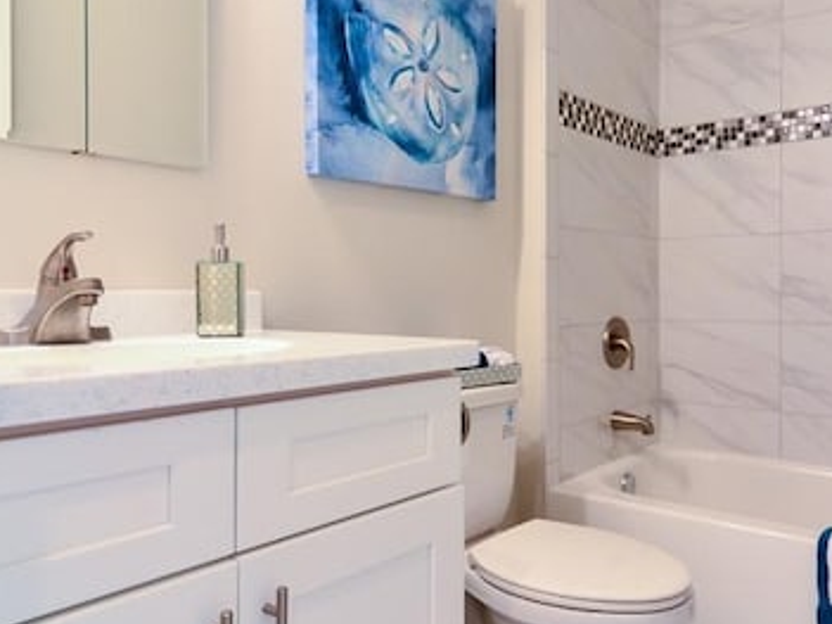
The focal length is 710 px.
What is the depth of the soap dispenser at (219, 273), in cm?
120.8
